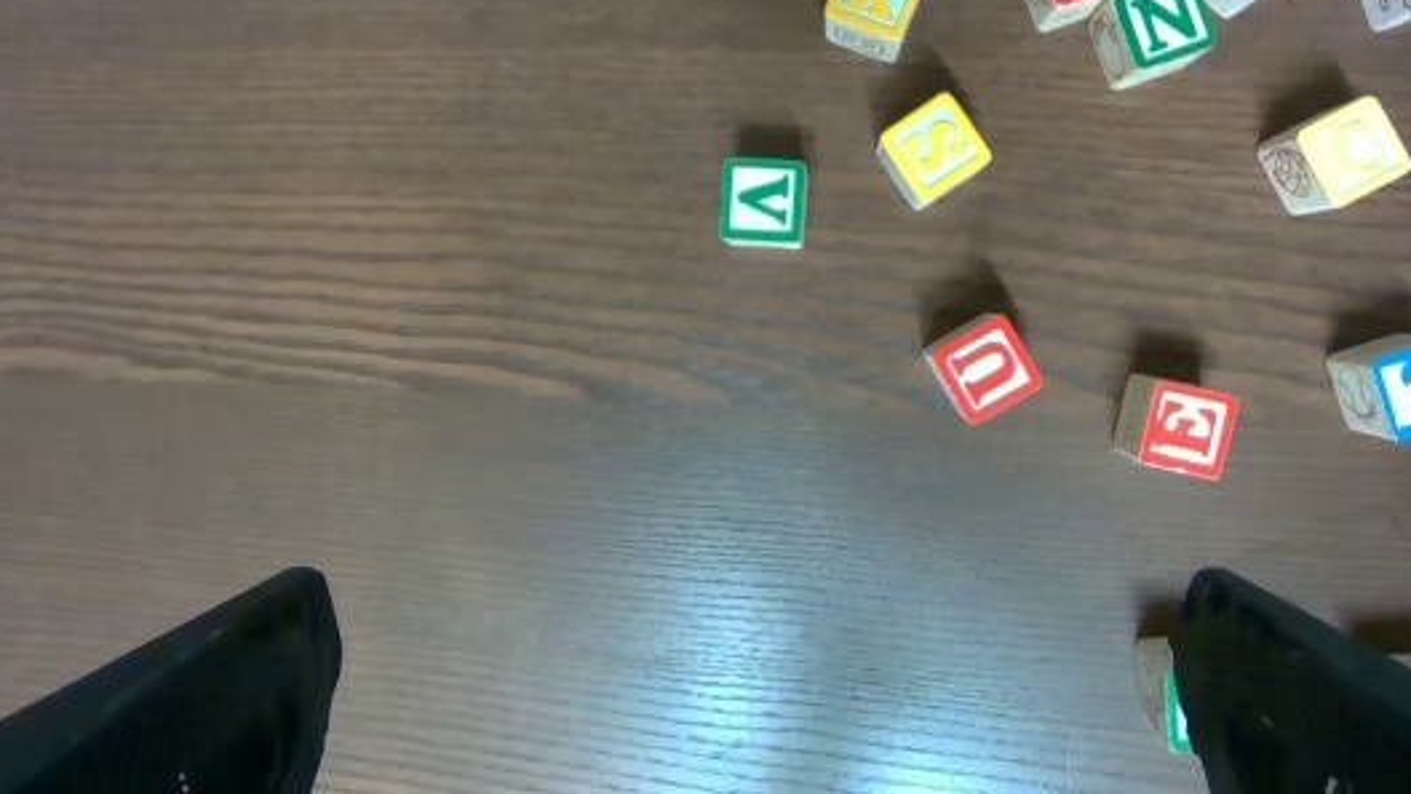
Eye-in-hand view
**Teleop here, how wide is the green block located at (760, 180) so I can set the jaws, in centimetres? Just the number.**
3.0

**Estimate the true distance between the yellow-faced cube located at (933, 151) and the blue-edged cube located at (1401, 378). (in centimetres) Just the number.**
17.9

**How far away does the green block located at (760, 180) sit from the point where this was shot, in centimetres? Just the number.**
31.8

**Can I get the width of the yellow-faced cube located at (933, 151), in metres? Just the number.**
0.033

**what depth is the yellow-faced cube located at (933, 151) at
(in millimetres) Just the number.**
312

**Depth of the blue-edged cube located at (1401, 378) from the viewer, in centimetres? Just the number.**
29.8

